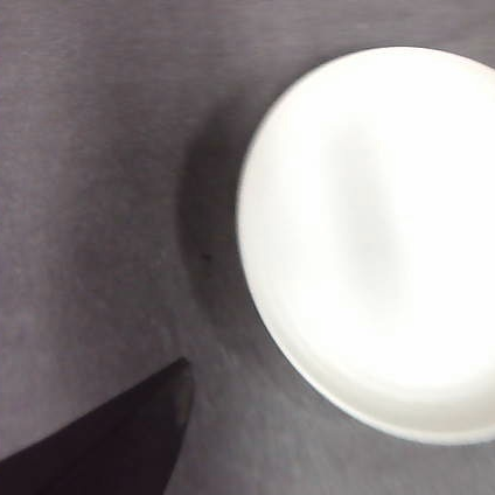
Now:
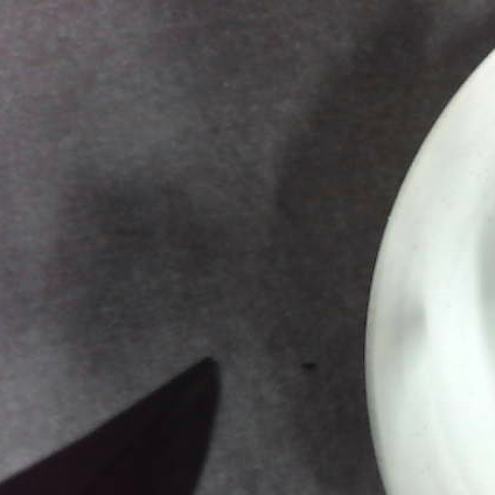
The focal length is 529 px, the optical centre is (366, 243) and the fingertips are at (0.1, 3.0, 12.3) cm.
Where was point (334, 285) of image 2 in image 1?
[220, 213]
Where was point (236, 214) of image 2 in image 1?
[163, 173]
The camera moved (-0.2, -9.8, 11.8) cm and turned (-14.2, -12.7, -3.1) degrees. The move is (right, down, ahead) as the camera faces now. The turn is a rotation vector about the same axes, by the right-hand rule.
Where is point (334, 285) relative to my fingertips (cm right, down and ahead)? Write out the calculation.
In image 1: (220, 213)
Lens distortion: small
Corrected for the turn = (220, 213) rotated by (14.2, 12.7, 3.1) degrees = (343, 75)
Disparity in y = 75 - 285 = -210 px
Pixels from centre = 75 - 243 = -168 px
Depth = (focal length × move down - pixels from centre × move ahead) / disparity = (529 × (-9.8) - (-168) × 11.8) / (-210) = (-5184.2 - (-1982.4)) / (-210) = -3201.8 / (-210) = 15.2 cm
Right of the camera = (x - centre x) × depth / focal length = (334 - 366) × 15.2 / 529 = -0.9 cm
Down from the camera = (y - centre y) × depth / focal length = (285 - 243) × 15.2 / 529 = 1.2 cm
From the fingertips = (right, down, depth) - fingertips = (-0.9, 1.2, 15.2) - (0.1, 3.0, 12.3) = (-1.0, -1.8, 2.9) cm
Is that point where the fingertips would close? no
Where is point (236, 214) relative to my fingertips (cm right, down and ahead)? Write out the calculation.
In image 1: (163, 173)
Lens distortion: small
Corrected for the turn = (163, 173) rotated by (14.2, 12.7, 3.1) degrees = (288, 32)
Disparity in y = 32 - 214 = -182 px
Pixels from centre = 32 - 243 = -211 px
Depth = (focal length × move down - pixels from centre × move ahead) / disparity = (529 × (-9.8) - (-211) × 11.8) / (-182) = (-5184.2 - (-2489.8)) / (-182) = -2694.4 / (-182) = 14.8 cm
Right of the camera = (x - centre x) × depth / focal length = (236 - 366) × 14.8 / 529 = -3.6 cm
Down from the camera = (y - centre y) × depth / focal length = (214 - 243) × 14.8 / 529 = -0.8 cm
From the fingertips = (right, down, depth) - fingertips = (-3.6, -0.8, 14.8) - (0.1, 3.0, 12.3) = (-3.7, -3.8, 2.5) cm
Is that point where the fingertips would close? no
